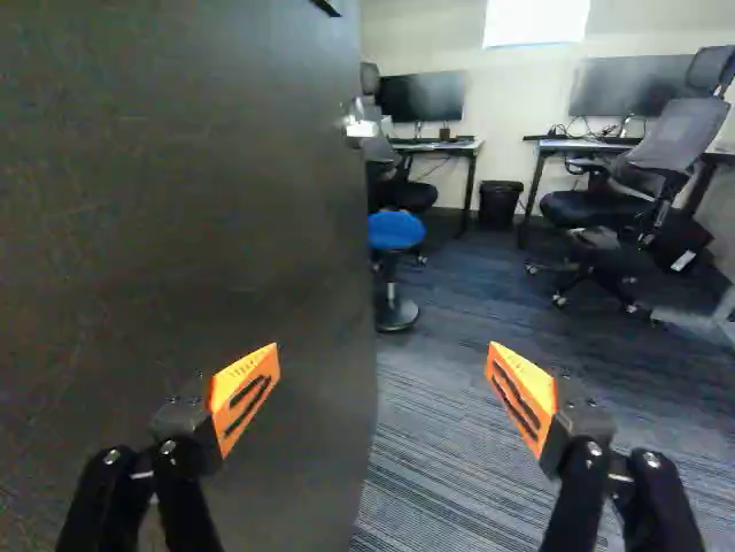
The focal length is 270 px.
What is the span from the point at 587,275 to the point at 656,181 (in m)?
0.588

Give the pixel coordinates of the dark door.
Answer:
(184, 208)

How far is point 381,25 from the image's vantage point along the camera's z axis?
2375mm

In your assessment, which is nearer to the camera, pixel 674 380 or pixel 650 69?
pixel 674 380

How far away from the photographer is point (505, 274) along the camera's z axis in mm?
1913

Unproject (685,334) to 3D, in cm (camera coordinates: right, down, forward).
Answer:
(155.6, 22.4, 134.9)

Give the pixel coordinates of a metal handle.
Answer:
[357,124]

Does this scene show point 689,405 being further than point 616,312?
No

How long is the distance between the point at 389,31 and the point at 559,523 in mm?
3266

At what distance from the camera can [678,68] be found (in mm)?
1698

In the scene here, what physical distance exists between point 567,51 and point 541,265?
5.263ft

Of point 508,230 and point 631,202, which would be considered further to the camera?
point 508,230

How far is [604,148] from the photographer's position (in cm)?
181.3

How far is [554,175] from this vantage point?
94.46 inches

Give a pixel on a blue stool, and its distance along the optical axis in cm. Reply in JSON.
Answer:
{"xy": [395, 231], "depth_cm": 121.1}

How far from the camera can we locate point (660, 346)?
1.292 m

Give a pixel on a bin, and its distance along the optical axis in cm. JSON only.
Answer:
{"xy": [500, 202], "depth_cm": 251.0}

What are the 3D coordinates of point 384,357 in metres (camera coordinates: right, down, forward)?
(0.034, 0.324, 1.317)

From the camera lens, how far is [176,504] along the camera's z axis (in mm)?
85

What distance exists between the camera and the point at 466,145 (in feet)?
7.269

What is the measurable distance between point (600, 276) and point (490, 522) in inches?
63.62

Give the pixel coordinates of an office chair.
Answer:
(650, 173)
